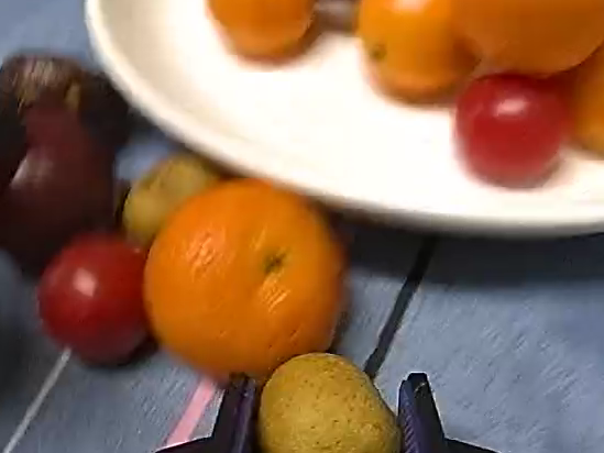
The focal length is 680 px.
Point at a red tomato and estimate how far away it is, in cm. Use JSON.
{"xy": [512, 122], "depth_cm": 16.0}
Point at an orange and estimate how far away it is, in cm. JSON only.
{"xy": [243, 275], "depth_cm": 13.1}
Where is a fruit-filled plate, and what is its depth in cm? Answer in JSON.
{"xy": [353, 107], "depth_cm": 19.8}
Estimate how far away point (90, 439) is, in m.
0.15
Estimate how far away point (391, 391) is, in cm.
14.8
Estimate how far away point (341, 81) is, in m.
0.21
